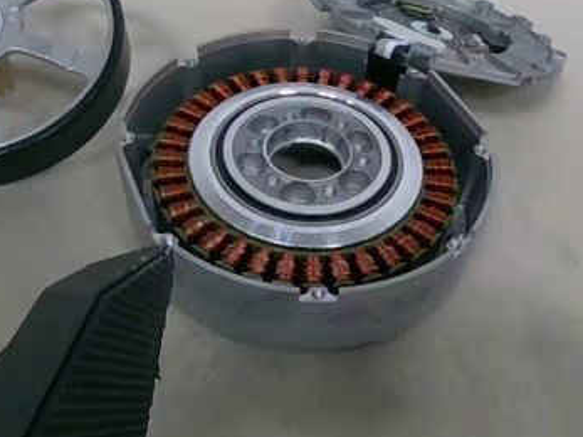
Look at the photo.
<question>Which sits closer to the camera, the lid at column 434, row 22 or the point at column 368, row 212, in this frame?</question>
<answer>The point at column 368, row 212</answer>
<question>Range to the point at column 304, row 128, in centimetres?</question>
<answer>About 17.0 centimetres</answer>
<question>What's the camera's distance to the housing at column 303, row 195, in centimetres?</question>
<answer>About 15.8 centimetres</answer>
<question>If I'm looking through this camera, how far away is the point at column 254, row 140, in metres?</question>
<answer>About 0.166 metres</answer>
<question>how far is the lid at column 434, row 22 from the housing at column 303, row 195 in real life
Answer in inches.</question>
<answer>About 2.9 inches</answer>
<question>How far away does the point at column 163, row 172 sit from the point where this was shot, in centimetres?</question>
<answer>About 15.9 centimetres</answer>
